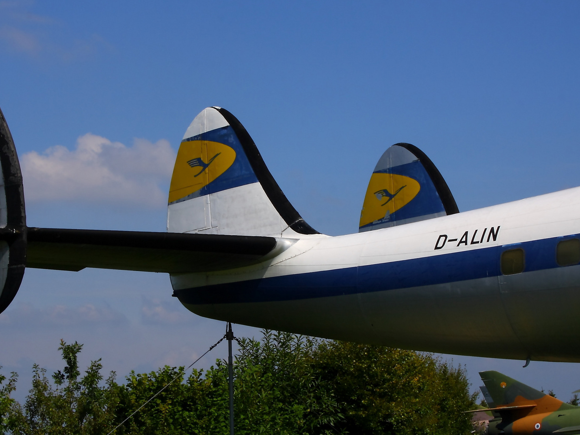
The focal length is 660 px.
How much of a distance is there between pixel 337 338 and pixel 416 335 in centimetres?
148

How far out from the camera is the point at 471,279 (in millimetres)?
8779

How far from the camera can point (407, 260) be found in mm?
9456

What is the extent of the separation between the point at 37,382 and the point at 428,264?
1308 cm

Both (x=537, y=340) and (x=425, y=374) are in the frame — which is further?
(x=425, y=374)

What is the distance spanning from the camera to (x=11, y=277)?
7.98 meters

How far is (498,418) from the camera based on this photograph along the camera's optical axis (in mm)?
45117

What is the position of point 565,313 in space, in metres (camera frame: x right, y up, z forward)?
(3.33, -1.16, 8.18)

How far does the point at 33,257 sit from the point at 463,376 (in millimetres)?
50263

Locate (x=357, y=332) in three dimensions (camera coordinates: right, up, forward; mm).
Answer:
(1033, -1774, 10180)

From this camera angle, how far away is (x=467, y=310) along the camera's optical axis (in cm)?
887

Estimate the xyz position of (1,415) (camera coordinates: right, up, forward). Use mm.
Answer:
(-10318, -7067, 22935)

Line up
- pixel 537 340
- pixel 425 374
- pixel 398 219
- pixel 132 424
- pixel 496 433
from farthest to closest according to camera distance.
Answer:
pixel 496 433 > pixel 425 374 > pixel 132 424 > pixel 398 219 > pixel 537 340

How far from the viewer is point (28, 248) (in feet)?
28.3

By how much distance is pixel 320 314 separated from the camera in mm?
10350

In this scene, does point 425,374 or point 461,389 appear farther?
point 461,389

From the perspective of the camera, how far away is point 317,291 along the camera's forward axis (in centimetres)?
1029

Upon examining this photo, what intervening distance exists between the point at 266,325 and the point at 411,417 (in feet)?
65.5

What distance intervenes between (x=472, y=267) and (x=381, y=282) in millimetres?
1363

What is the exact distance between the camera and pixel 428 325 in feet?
30.8

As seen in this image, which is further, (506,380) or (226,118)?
(506,380)

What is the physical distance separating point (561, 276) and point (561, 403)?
130 ft

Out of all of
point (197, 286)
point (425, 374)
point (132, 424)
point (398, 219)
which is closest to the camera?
point (197, 286)
